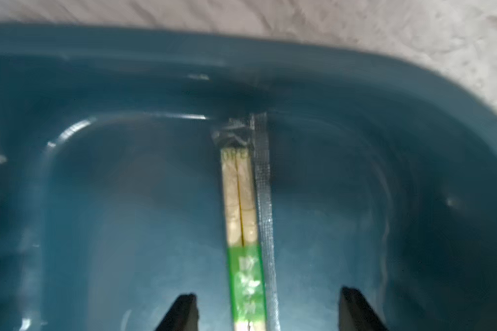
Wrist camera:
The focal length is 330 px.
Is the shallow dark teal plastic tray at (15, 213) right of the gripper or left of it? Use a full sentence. To center on the shallow dark teal plastic tray at (15, 213), the arm must translate left.
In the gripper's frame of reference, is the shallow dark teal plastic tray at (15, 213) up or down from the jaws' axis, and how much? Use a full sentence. In the wrist camera image, the vertical offset of the shallow dark teal plastic tray at (15, 213) from the gripper's pointing line is 0.2 centimetres up.
